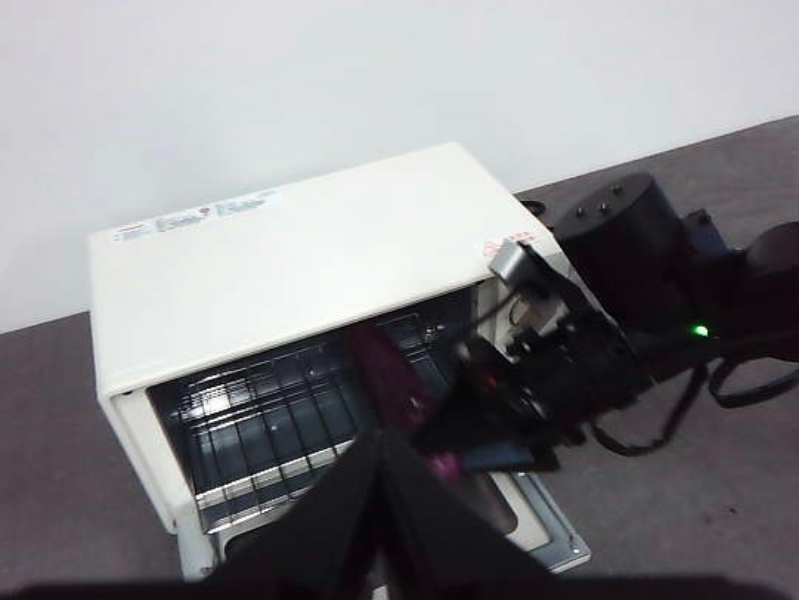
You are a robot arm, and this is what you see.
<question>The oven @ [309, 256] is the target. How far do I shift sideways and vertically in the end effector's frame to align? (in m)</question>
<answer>left 0.056 metres and down 0.072 metres</answer>
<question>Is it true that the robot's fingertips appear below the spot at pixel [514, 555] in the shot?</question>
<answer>no</answer>
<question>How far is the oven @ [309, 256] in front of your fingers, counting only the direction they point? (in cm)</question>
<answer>41.6 centimetres</answer>
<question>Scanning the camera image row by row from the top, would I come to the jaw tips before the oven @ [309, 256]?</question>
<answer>no</answer>
